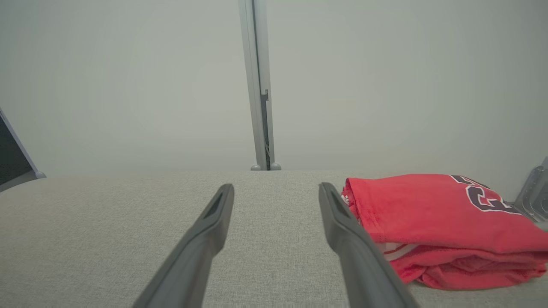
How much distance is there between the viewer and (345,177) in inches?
17.44

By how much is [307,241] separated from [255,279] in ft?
0.278

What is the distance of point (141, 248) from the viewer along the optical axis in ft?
0.924

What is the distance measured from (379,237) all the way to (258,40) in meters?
0.623

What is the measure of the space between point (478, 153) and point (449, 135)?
0.433 feet

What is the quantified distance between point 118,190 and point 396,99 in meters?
0.779

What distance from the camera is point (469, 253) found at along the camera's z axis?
0.676 feet

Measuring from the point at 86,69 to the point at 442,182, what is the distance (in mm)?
1000

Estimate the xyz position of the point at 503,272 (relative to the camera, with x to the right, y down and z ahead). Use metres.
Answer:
(0.260, 0.114, 0.221)

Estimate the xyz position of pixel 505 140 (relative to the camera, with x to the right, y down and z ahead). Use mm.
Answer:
(773, -102, 662)

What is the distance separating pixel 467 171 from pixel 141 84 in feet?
3.811

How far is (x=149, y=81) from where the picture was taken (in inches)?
26.81

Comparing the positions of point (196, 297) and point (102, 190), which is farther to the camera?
point (102, 190)

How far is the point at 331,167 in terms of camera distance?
0.763 metres

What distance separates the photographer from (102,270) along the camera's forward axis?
0.835 ft

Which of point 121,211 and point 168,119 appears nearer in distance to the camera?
point 121,211

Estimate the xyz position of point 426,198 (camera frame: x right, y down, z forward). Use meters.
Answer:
(0.190, 0.034, 0.257)

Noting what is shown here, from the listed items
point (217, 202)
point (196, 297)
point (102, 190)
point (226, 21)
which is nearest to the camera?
point (196, 297)

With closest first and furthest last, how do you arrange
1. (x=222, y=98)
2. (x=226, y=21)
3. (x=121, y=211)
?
(x=121, y=211), (x=226, y=21), (x=222, y=98)

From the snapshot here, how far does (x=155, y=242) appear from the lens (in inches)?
11.41

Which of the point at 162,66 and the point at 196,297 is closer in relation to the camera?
the point at 196,297

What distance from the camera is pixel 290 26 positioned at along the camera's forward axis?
58.8cm

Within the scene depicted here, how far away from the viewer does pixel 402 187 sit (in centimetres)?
28.7
